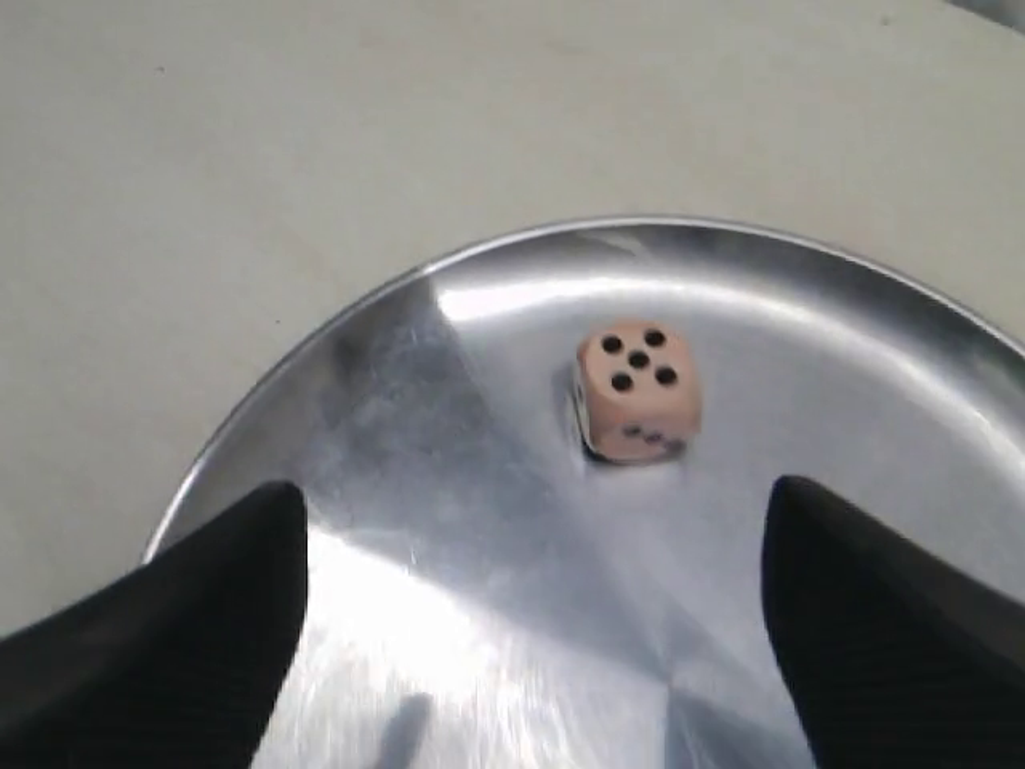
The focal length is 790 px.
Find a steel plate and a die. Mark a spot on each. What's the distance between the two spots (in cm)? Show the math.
Steel plate: pixel (529, 604), depth ≈ 20.1 cm
Die: pixel (635, 383), depth ≈ 19.9 cm
Difference across the image ≈ 6.2 cm
Depth difference = 20.1 − 19.9 = 0.2 cm
Distance = √(difference across the image² + depth difference²) = √(6.2² + 0.2²) = 6.2 cm
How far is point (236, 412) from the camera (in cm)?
21.4
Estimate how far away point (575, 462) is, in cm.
22.2
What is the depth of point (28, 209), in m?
0.283
